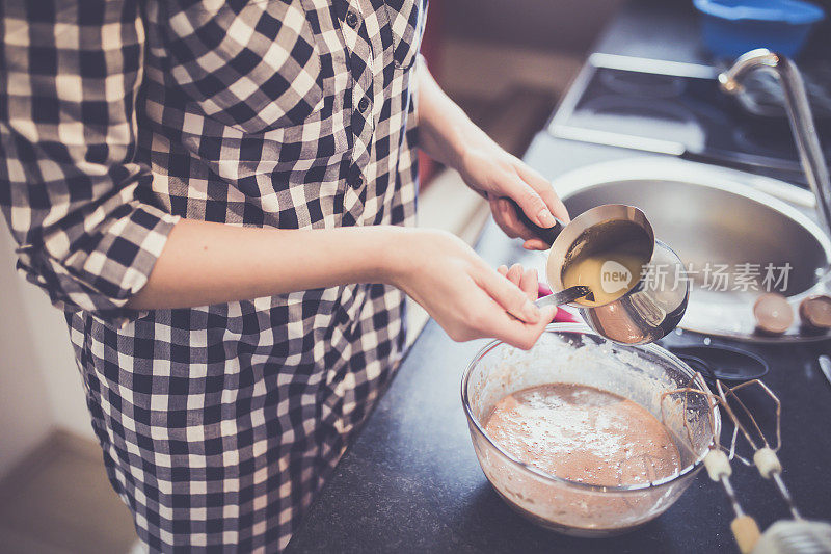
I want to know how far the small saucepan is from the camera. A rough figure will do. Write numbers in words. seventy-six centimetres
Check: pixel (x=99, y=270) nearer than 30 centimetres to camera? no
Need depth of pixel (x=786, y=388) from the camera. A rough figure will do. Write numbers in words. eighty centimetres
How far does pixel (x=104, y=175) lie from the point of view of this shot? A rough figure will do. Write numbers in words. fifty-nine centimetres
